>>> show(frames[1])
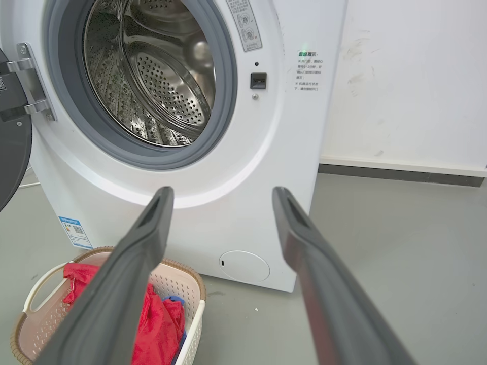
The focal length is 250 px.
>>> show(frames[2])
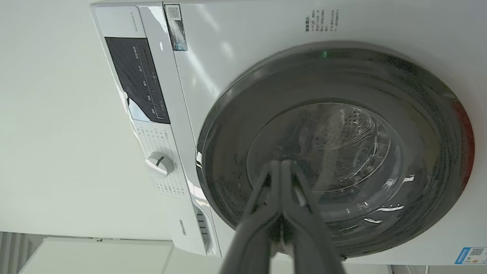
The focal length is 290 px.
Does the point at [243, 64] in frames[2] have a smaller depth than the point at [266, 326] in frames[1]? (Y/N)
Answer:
Y
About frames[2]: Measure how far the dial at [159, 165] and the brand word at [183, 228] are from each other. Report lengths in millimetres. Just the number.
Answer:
212
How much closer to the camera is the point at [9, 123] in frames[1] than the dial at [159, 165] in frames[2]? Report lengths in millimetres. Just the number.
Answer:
216
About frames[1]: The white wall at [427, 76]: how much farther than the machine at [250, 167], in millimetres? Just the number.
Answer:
396
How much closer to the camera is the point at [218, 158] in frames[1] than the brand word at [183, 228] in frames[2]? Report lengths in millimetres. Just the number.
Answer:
296
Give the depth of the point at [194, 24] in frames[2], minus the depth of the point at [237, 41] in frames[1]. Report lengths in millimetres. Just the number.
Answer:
116
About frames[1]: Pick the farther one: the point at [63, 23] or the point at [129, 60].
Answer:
point at [129, 60]
